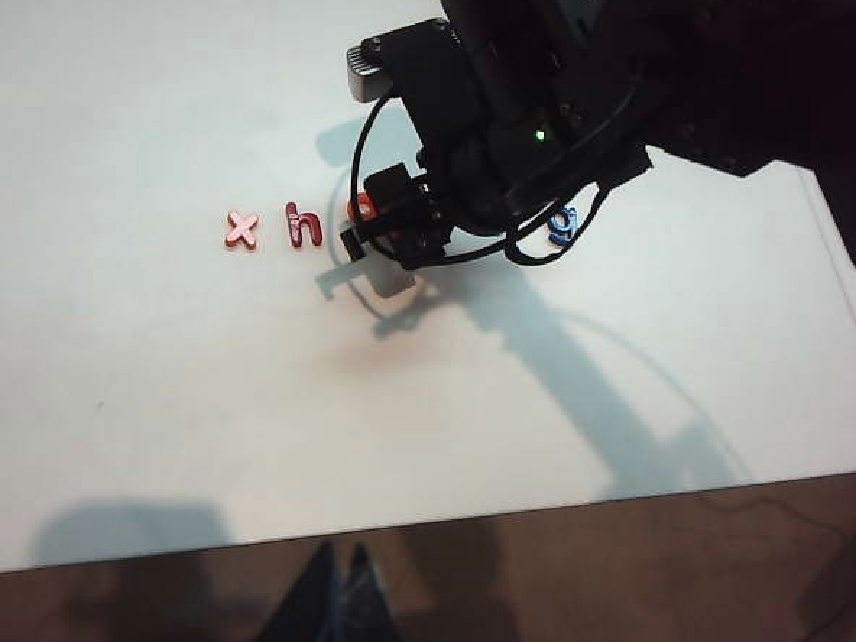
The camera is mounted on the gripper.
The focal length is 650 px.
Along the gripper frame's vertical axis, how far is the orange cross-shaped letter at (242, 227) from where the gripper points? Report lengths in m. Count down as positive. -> 0.08
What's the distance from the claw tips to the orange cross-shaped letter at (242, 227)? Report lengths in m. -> 0.36
